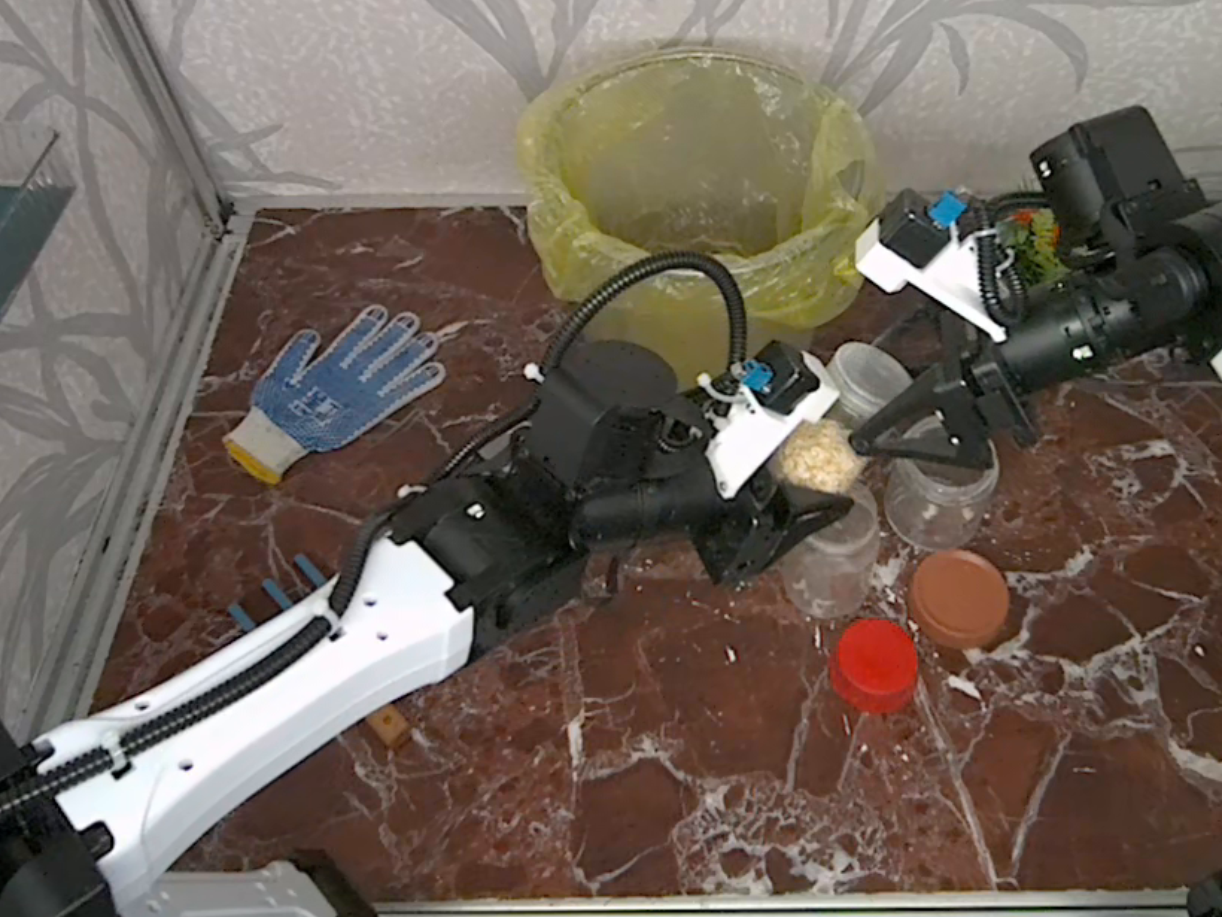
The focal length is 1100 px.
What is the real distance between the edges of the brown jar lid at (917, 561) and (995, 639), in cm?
8.7
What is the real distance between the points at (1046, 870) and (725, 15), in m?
0.79
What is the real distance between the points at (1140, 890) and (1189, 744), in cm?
12.2
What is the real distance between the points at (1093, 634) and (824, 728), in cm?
24.4
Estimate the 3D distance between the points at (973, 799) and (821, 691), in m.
0.14
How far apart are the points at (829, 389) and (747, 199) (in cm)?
44.5
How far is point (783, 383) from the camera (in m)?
0.61
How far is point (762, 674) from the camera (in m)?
0.90
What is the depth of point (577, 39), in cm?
111.6
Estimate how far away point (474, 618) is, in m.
0.53
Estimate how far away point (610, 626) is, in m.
0.92
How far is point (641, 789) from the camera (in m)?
0.84
